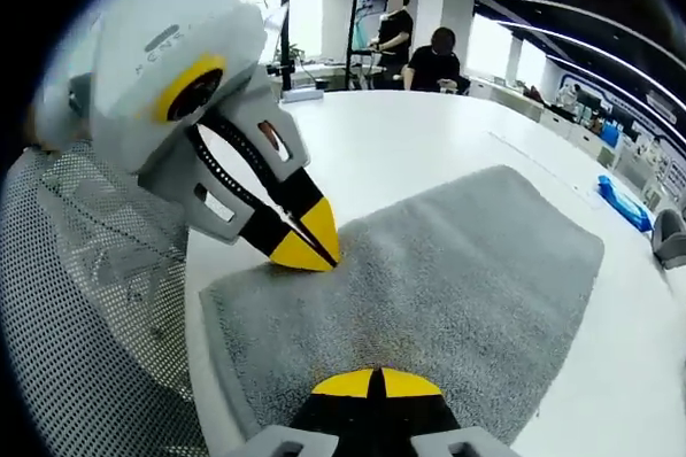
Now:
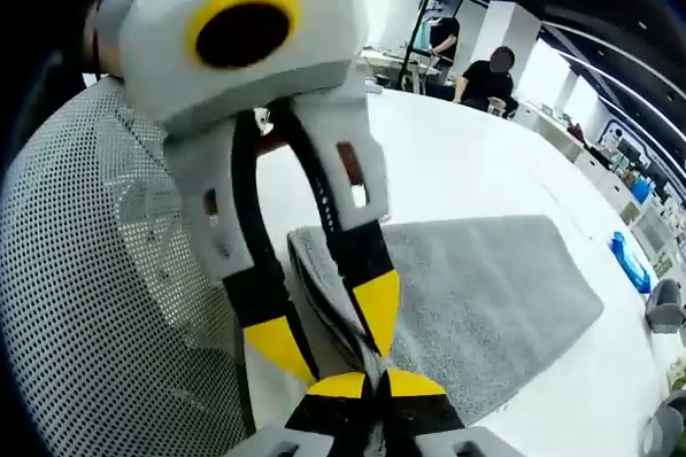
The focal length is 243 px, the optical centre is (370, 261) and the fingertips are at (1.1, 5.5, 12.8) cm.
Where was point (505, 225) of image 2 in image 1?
[465, 185]
